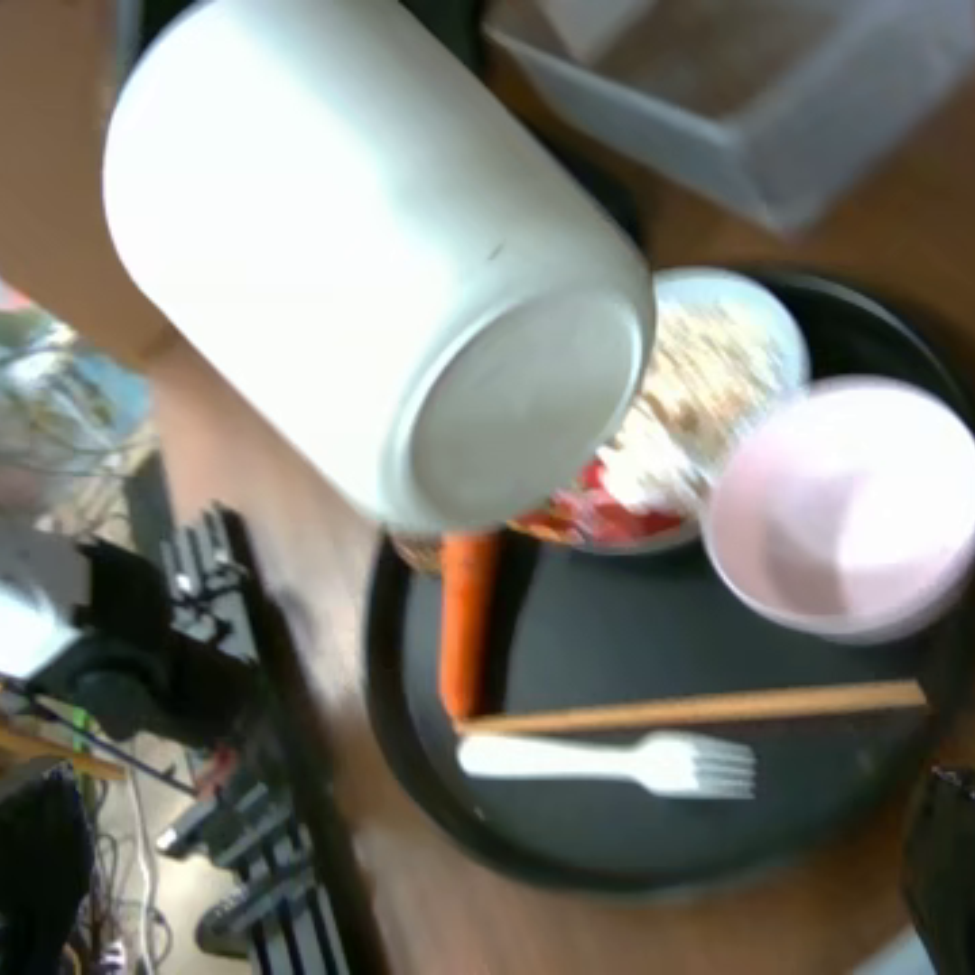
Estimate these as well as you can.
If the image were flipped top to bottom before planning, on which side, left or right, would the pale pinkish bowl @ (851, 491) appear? Right.
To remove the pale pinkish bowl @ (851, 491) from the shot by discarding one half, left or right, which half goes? Right.
